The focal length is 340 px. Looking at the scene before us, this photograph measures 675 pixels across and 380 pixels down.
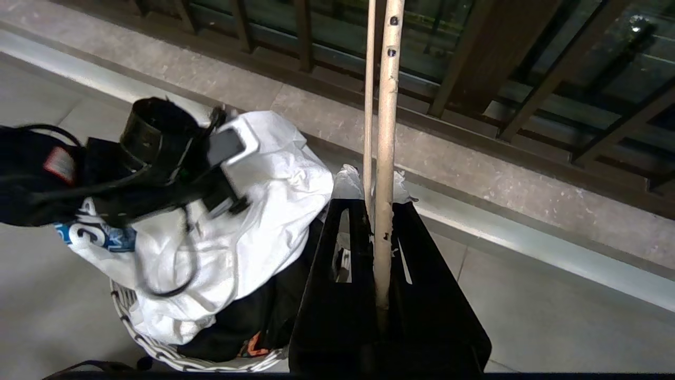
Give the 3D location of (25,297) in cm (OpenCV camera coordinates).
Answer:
(-75.1, 25.8, 81.2)

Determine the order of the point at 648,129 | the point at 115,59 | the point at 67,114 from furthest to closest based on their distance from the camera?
the point at 67,114
the point at 115,59
the point at 648,129

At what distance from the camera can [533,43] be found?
0.471 metres

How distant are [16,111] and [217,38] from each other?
2.591 ft

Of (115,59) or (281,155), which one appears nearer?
(281,155)

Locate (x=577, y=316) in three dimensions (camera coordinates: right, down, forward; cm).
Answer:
(55.3, 29.4, 79.1)

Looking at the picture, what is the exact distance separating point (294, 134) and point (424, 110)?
0.240m

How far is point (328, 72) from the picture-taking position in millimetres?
656

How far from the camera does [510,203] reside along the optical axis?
607 millimetres

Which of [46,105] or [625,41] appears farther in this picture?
[46,105]

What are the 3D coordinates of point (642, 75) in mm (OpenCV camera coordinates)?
(396, -150, 447)

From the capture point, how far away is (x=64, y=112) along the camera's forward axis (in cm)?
101.1

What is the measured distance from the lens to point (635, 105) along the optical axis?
0.486m

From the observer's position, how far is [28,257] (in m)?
0.847

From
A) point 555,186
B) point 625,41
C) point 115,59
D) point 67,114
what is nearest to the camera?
point 625,41

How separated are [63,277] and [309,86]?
75.8 cm

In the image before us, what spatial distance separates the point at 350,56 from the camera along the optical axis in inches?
25.60

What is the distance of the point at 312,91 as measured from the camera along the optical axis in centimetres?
68.9

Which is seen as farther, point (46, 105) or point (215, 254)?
point (46, 105)

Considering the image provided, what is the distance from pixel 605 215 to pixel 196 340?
0.692 metres

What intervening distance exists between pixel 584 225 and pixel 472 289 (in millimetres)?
311

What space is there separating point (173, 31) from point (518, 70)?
660mm

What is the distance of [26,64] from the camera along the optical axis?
102.0 centimetres
